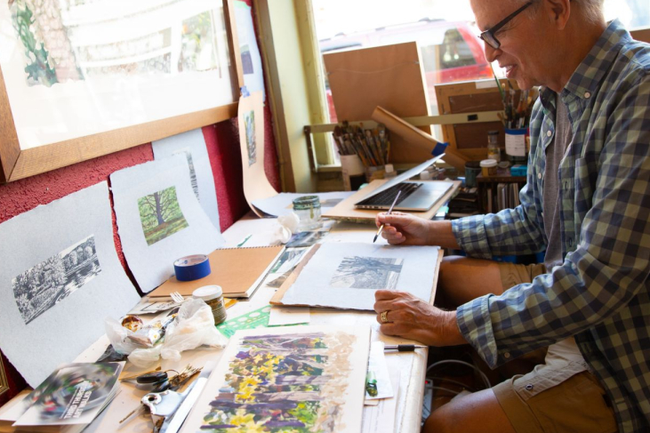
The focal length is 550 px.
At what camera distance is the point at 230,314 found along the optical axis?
3.72 feet

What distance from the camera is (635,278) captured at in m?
0.87

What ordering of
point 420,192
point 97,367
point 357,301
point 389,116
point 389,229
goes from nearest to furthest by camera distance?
point 97,367 → point 357,301 → point 389,229 → point 420,192 → point 389,116

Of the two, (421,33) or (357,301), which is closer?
(357,301)

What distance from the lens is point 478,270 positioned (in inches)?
55.9

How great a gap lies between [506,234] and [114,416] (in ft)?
3.31

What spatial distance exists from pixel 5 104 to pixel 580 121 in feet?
3.37

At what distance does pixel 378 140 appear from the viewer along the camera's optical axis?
7.06 ft

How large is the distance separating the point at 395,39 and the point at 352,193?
804 mm

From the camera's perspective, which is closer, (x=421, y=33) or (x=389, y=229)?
(x=389, y=229)

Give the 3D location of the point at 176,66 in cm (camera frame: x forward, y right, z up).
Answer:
(147, -40, 41)

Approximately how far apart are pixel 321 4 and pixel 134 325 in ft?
5.77

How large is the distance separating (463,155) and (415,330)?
1.32 meters

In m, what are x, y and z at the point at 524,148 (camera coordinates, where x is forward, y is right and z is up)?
(1.87, 0.69, 0.24)

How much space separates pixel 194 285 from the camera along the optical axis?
128cm

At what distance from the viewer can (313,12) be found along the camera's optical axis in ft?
7.74

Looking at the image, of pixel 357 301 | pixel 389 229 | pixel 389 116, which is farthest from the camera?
pixel 389 116

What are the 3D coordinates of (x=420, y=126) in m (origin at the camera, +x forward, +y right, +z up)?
(2.19, 0.38, 0.36)

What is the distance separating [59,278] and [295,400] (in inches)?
22.3

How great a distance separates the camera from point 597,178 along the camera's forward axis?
0.99 meters

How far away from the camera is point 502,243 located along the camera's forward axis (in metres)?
1.42

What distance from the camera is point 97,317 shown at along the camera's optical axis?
1.13 m
